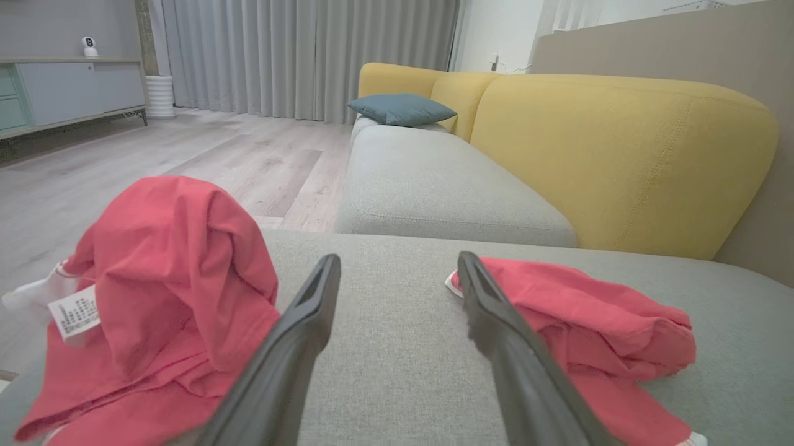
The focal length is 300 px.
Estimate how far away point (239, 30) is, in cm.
299.5
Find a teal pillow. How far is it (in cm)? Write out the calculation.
Location: (406, 110)
Edges: (353, 109), (451, 109)
Apparent size = 451 - 353 = 98 px
Physical size: about 56.9 cm
Depth = focal length * physical size / apparent size = 300 * 56.9 / 98 = 174.2 cm
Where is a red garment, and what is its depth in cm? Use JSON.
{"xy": [172, 256], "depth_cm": 18.3}
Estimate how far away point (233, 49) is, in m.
3.069
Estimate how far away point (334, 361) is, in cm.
25.3
